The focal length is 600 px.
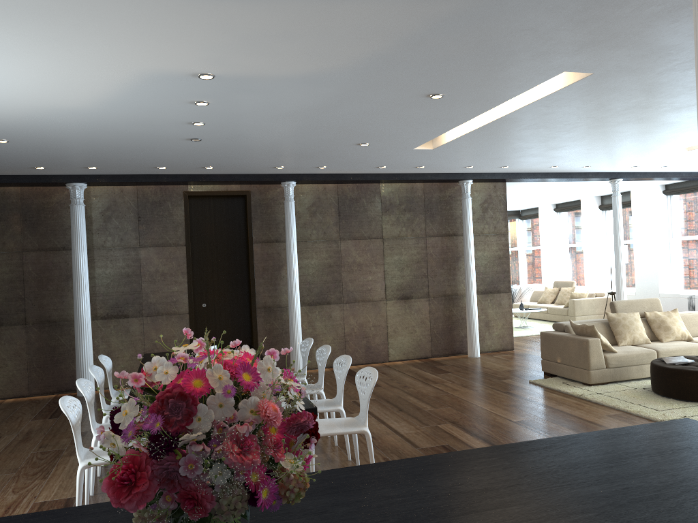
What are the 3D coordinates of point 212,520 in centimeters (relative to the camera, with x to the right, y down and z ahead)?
(-32, 61, 141)

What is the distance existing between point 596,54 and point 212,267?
21.4ft

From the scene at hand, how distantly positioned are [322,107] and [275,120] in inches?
22.9

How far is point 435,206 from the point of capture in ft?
32.9

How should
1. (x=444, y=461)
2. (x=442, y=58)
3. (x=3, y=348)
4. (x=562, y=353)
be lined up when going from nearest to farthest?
1. (x=444, y=461)
2. (x=442, y=58)
3. (x=562, y=353)
4. (x=3, y=348)

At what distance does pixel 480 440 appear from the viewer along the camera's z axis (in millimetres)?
5389

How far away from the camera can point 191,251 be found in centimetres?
916

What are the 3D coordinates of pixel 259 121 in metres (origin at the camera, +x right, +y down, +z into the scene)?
(-0.84, -1.31, 5.65)

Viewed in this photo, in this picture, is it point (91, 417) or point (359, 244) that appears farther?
point (359, 244)

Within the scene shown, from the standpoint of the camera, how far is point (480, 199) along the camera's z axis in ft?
33.7

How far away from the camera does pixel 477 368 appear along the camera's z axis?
348 inches

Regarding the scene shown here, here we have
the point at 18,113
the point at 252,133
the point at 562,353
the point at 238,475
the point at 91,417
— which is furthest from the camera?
the point at 562,353

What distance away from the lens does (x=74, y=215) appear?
324 inches

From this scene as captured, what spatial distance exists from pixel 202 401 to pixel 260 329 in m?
7.79

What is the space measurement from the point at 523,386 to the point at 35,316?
660 cm

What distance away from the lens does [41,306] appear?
8.36 metres

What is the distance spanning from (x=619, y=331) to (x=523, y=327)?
5650 mm

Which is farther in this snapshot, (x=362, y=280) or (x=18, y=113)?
(x=362, y=280)

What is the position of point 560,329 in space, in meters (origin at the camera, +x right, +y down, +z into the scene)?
(2.82, 0.91, 8.05)

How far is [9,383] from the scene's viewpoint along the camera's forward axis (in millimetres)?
8243

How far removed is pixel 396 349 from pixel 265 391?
8.46 m

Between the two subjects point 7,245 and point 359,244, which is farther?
point 359,244

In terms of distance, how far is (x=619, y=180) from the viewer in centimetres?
1067
